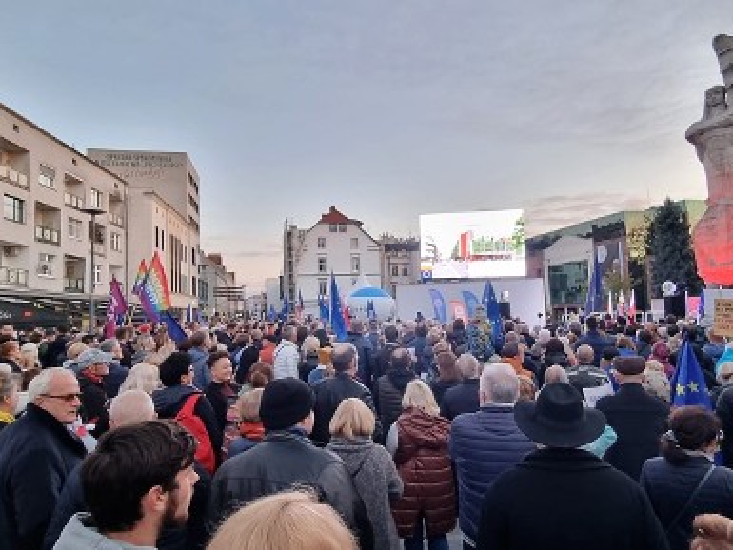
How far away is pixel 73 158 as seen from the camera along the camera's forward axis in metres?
43.6

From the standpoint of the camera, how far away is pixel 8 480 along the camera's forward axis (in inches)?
146

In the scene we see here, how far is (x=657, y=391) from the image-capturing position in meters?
6.13

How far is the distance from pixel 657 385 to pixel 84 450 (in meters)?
4.71

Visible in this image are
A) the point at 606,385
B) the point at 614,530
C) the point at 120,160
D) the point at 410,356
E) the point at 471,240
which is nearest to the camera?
the point at 614,530

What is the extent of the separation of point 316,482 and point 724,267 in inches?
1234

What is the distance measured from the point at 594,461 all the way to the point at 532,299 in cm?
3331

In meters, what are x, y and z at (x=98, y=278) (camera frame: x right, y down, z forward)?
(-17.58, 0.25, 47.73)

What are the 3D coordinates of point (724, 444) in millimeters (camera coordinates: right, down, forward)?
(3085, 1460, 5895)

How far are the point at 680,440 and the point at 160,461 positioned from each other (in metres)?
2.64

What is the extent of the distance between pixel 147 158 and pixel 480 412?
227ft

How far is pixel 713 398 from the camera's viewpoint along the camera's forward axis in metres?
7.05

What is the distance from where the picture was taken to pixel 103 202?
159 feet

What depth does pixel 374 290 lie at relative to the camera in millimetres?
40396

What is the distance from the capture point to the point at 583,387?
7.22 metres

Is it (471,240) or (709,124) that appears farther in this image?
(471,240)

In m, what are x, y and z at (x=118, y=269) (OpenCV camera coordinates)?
(-17.49, -0.40, 51.42)

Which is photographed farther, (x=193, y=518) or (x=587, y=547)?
(x=193, y=518)

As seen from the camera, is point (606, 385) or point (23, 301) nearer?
point (606, 385)

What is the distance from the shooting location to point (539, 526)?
301 centimetres

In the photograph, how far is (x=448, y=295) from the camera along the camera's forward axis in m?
34.8

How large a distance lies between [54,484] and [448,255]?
5521cm

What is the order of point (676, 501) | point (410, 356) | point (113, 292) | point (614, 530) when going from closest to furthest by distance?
point (614, 530), point (676, 501), point (410, 356), point (113, 292)
